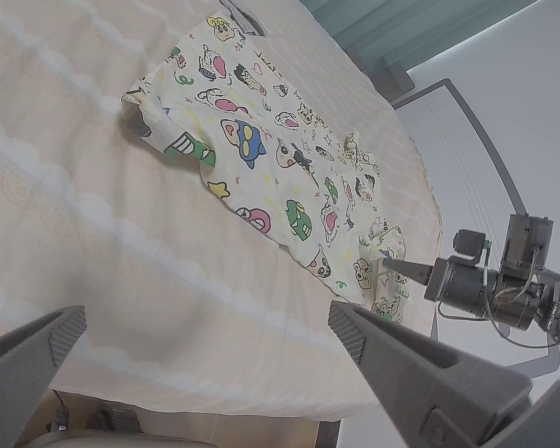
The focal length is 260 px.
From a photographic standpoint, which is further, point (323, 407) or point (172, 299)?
point (323, 407)

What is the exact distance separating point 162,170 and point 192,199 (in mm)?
35

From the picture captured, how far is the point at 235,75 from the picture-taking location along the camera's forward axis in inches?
11.72

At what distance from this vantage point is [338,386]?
13.32 inches

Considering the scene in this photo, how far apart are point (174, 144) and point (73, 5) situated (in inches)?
7.00

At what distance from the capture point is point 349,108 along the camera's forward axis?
788 millimetres

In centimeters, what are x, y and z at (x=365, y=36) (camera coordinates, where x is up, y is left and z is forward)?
(116.2, -63.0, 143.5)

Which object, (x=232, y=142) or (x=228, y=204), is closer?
(x=232, y=142)

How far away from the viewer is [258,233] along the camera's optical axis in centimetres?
25.9

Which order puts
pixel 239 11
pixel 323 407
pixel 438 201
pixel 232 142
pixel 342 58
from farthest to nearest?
pixel 438 201
pixel 342 58
pixel 239 11
pixel 323 407
pixel 232 142

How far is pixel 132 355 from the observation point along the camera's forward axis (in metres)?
0.142

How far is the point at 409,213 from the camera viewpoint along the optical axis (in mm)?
745

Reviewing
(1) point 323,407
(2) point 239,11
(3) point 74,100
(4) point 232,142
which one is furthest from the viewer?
(2) point 239,11

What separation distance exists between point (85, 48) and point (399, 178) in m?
0.845

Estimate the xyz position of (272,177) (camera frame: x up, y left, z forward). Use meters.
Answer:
(0.046, 0.007, 0.258)

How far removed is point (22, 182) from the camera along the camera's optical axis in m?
0.098

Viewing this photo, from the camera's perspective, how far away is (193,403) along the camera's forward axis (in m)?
0.197

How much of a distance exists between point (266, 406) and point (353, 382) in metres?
0.183

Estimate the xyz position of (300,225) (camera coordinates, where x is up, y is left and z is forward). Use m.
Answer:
(-0.002, -0.023, 0.303)

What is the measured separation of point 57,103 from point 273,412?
14.26 inches

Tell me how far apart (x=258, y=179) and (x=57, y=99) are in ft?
0.598

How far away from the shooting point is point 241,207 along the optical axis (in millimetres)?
235

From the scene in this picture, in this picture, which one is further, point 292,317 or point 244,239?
point 292,317
